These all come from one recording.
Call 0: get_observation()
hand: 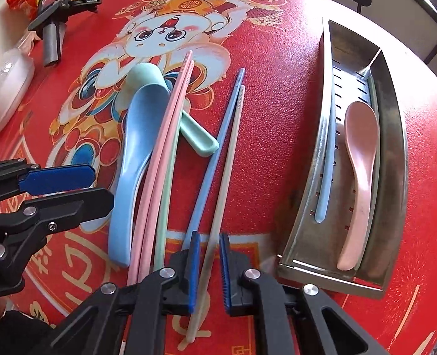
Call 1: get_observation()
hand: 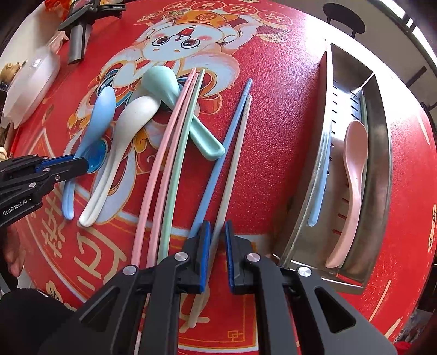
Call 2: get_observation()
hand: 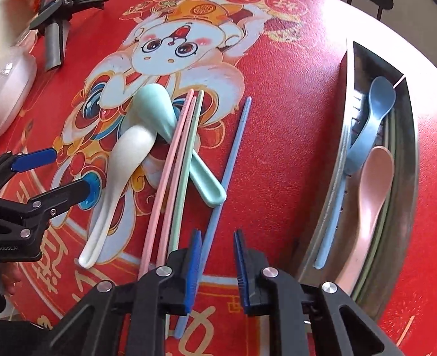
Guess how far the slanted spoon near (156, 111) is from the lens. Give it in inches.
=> about 6.4 inches
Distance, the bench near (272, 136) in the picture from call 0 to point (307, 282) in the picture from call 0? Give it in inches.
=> about 4.5 inches
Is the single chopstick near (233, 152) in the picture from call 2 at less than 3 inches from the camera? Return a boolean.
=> false
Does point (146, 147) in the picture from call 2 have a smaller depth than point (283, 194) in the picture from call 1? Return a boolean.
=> false
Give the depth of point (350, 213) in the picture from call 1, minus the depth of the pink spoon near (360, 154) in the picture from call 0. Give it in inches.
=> -0.9 inches
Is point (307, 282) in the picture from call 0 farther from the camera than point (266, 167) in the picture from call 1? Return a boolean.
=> false
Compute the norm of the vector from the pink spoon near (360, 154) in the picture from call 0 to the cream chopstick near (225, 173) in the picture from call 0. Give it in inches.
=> about 4.7 inches
